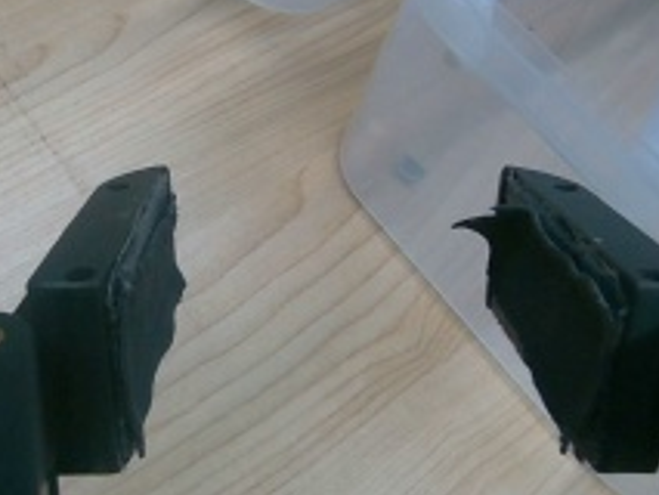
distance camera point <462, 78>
Point <462, 78> sits about 7.2 in away.
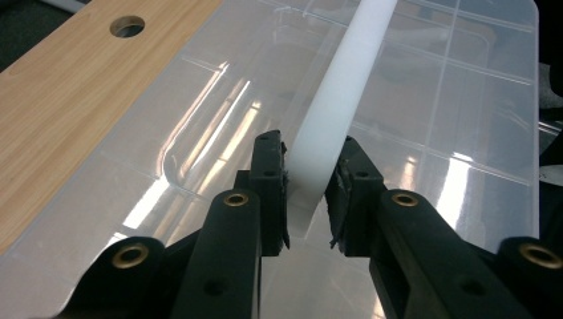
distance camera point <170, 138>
Point <170, 138> sits about 13.1 in away.
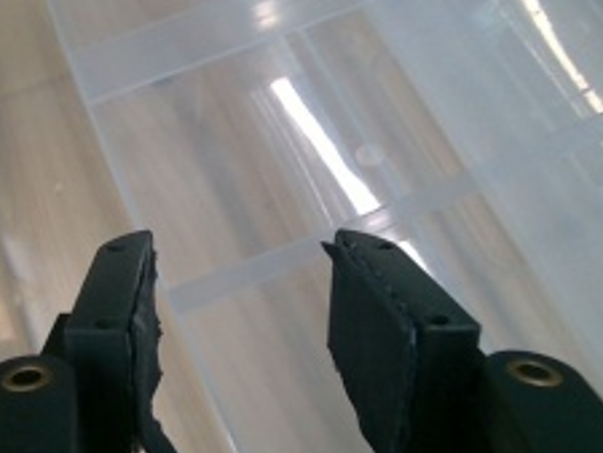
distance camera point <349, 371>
Point <349, 371> sits about 3.6 in away.
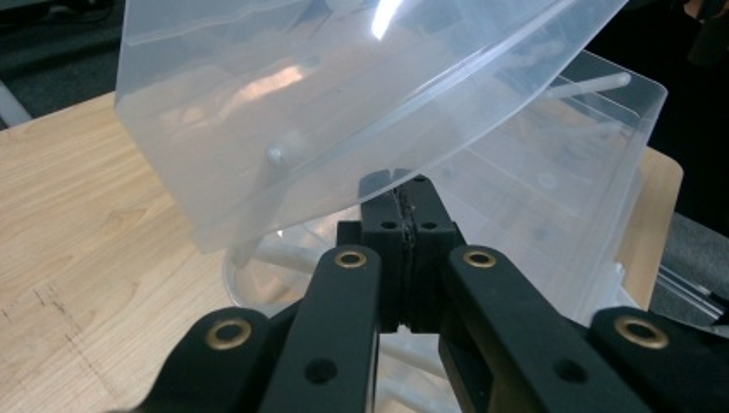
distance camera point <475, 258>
Point <475, 258> sits about 3.1 in away.
